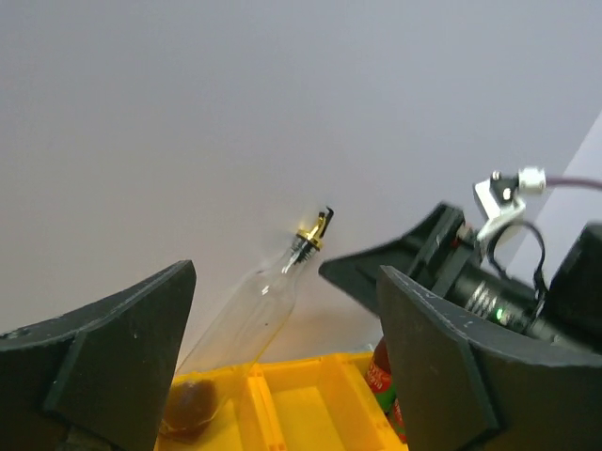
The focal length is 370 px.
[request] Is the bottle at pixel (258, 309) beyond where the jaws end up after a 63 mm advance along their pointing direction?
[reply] yep
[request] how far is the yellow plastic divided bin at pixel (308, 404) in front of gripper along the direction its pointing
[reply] Looks like 1.9 in.
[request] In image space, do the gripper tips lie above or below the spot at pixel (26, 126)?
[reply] The gripper tips appear below the spot at pixel (26, 126) in the photo.
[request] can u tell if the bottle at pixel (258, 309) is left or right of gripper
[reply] Left, that's it.
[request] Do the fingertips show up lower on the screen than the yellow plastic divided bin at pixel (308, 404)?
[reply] Nope.
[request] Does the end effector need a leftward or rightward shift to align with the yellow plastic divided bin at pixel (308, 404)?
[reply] Easy: right.
